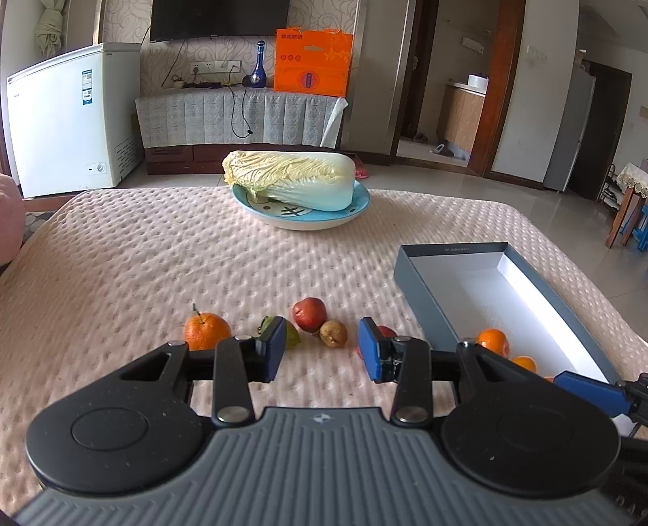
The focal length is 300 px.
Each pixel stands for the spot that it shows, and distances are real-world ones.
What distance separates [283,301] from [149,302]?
0.446 feet

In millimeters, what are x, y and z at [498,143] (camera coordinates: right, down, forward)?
(1545, -979, 2221)

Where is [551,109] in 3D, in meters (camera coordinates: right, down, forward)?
(2.177, -1.378, 2.029)

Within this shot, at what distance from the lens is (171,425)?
0.171 ft

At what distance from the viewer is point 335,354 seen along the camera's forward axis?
0.247 meters

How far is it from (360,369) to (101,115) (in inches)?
67.01

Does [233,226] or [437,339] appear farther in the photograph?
[233,226]

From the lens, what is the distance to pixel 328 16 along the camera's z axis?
1.547 m

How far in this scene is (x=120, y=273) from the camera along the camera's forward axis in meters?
0.288

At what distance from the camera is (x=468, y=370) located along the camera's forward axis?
0.074 m

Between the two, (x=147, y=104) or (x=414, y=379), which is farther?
(x=147, y=104)

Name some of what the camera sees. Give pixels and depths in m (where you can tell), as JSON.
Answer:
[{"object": "napa cabbage", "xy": [290, 178], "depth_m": 0.400}, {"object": "grey box", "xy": [420, 283], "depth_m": 0.276}, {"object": "blue plate", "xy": [302, 215]}, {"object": "covered cabinet", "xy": [239, 117], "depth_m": 1.507}, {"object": "white freezer", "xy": [69, 121]}, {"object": "red apple", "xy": [310, 314], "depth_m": 0.250}]

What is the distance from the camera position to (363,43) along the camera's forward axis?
165.6cm

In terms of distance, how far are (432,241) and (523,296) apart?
157 millimetres

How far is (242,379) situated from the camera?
2.92 inches

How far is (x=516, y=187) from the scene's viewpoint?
2.458m

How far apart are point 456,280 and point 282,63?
1.525 metres

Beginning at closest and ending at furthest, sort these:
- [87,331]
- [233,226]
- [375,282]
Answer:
1. [87,331]
2. [375,282]
3. [233,226]
